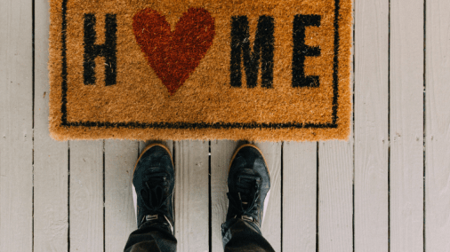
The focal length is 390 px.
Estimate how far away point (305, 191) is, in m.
1.003
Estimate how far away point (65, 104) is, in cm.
98.8
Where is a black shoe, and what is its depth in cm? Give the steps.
Pixel: (154, 187)
Edges: (154, 144), (154, 223)
Size in pixels = 223 - 144 = 79 px
Real size ≈ 19.9 cm
Distance from the camera = focal length × real size / size in pixels = 390 × 19.9 / 79 = 98.2 cm
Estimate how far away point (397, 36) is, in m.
0.999
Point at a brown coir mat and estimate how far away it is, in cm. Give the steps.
Pixel: (201, 47)
Edges: (52, 47), (350, 47)
Size in pixels = 350 - 52 = 298 px
Real size ≈ 75.5 cm
Distance from the camera = focal length × real size / size in pixels = 390 × 75.5 / 298 = 98.8 cm
